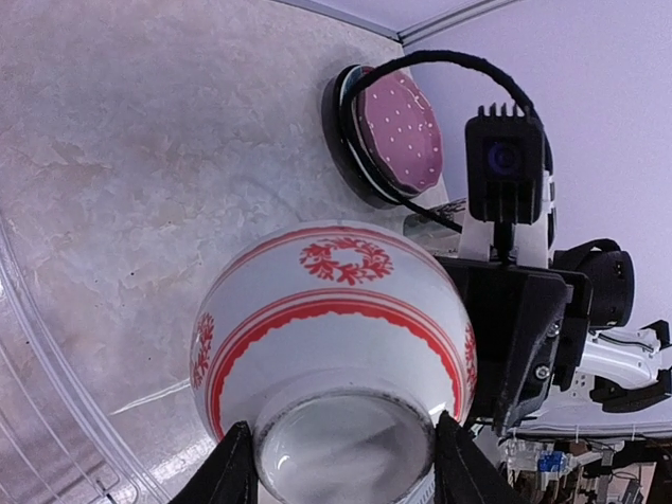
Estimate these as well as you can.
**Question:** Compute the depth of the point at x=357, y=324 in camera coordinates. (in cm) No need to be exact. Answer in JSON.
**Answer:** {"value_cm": 10}

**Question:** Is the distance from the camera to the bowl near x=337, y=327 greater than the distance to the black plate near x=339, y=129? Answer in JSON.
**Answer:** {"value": false}

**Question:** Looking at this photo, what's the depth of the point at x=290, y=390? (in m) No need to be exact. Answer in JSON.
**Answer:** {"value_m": 0.08}

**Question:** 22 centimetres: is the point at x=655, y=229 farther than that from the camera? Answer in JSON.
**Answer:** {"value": true}

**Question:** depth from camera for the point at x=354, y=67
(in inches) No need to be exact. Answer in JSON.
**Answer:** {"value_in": 19}

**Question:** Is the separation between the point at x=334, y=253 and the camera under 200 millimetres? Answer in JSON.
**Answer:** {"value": true}

